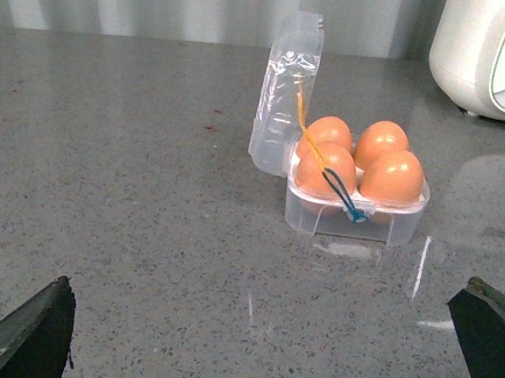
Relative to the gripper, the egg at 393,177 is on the right.
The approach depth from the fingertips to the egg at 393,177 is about 199 millimeters.
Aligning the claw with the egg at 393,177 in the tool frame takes 108 millimeters right and 76 millimeters down.
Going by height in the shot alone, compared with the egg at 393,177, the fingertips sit lower.
